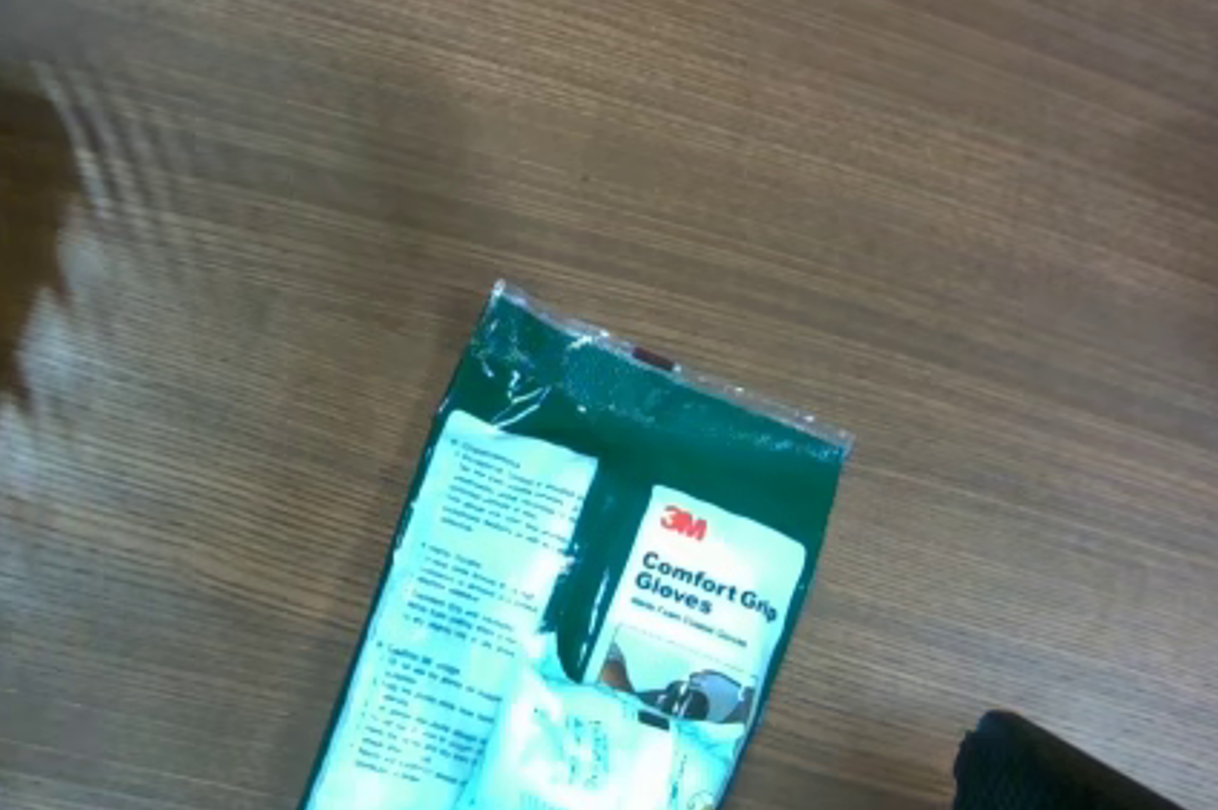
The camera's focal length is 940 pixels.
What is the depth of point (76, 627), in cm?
29.0
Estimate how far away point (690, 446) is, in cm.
31.2
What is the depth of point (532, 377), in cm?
30.7
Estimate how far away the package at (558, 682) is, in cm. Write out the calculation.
Actual span: about 12.5 cm
Edge pixels: (372, 617), (743, 747)
Span in the image = sqrt((743 - 372)^2 + (747 - 617)^2) = 393 px
Depth = focal length * actual span / span in the image = 940 * 12.5 / 393 = 29.9 cm
